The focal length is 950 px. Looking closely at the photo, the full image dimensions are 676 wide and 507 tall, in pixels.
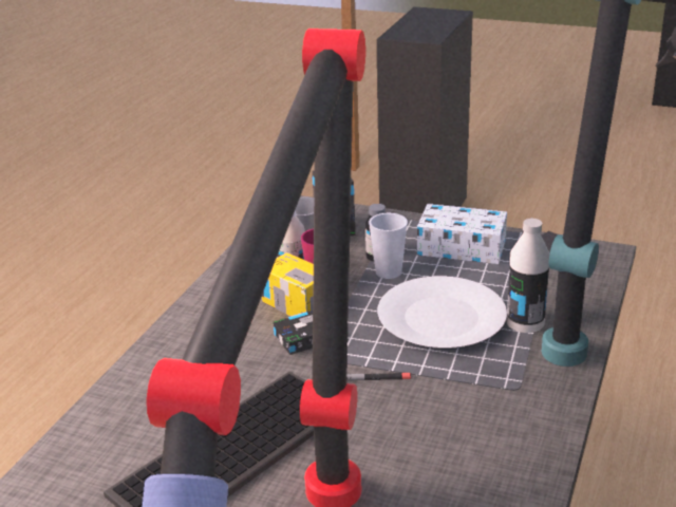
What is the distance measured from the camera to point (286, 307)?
1685 millimetres

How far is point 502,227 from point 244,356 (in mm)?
560

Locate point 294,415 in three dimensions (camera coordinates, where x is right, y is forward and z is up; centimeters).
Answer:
(-6.6, 142.6, -24.3)

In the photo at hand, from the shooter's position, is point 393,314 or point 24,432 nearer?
point 393,314

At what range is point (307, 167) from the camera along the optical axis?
3.212 ft

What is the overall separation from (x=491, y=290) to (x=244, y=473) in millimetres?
599

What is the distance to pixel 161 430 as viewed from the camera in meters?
1.434

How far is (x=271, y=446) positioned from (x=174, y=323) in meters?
0.398

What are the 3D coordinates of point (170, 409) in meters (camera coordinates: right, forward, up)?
(-0.138, 0.784, -0.128)

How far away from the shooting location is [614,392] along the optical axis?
9.225ft

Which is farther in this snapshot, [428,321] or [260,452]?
[428,321]

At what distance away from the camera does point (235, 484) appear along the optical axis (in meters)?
1.310

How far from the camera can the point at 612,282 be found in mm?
1745

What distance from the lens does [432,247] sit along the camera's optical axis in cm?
183.4

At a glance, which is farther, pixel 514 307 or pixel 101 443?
pixel 514 307

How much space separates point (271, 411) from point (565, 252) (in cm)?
50.6

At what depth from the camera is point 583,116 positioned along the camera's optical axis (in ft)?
4.563
